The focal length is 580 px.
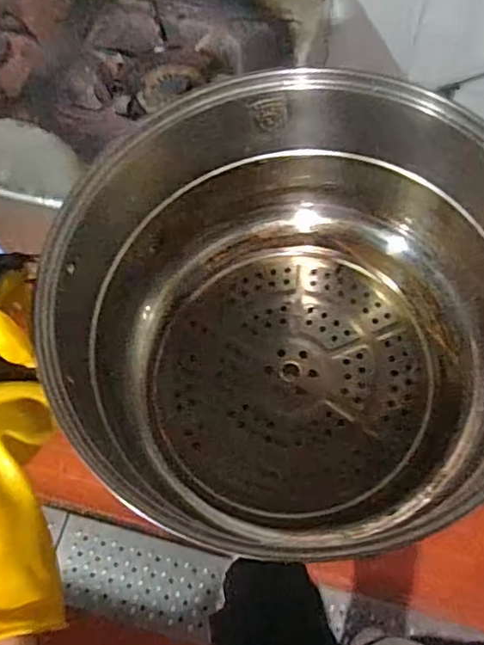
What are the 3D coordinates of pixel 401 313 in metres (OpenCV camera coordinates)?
(0.178, -0.009, 0.642)

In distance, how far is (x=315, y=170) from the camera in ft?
2.24

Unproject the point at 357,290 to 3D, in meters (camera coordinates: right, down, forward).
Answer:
(0.131, -0.036, 0.657)

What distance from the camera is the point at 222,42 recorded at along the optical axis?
0.97 meters

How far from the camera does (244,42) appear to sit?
37.79 inches

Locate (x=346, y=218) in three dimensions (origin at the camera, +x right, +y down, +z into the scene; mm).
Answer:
(123, -120, 681)

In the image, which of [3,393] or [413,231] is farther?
[413,231]

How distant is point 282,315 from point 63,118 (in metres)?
0.51

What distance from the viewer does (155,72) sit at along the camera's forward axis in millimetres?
974

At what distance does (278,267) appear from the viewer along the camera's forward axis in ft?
2.26

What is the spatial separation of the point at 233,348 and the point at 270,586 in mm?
334

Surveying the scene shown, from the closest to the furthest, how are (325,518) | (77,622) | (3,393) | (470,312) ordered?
(3,393) → (325,518) → (470,312) → (77,622)

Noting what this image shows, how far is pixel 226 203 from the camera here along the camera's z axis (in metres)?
0.68

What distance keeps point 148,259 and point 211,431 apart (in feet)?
0.64

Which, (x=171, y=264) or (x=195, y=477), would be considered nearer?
(x=195, y=477)

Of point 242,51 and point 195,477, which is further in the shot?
point 242,51

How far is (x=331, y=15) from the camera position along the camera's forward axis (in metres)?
1.09

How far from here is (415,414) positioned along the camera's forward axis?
0.60 m

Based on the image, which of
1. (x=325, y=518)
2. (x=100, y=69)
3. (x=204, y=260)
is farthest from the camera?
(x=100, y=69)

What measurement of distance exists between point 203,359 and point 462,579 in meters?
1.16

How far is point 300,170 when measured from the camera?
685mm

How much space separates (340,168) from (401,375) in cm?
24.5

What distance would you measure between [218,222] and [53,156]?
0.34m
